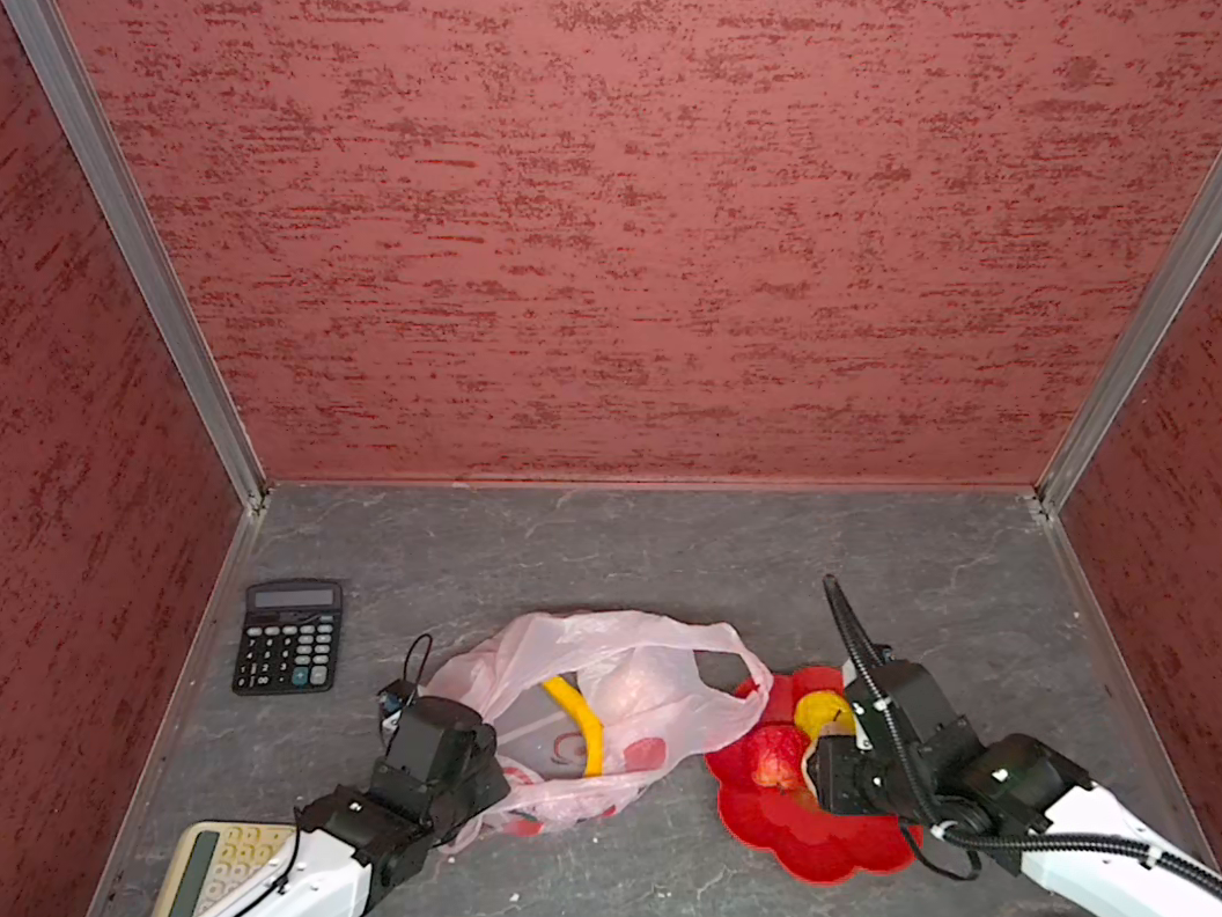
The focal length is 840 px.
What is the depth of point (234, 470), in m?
1.22
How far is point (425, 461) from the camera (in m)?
1.23
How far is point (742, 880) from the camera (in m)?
0.88
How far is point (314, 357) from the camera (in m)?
1.10
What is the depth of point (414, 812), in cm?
65.6
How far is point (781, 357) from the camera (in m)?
1.09
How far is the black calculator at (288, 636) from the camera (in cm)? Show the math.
Endpoints: (237, 636), (340, 636)
Actual size ≈ 12.6 cm
Size in pixels = 340 - 237 = 103 px
Depth = focal length * actual size / size in pixels = 840 * 12.6 / 103 = 102.8 cm
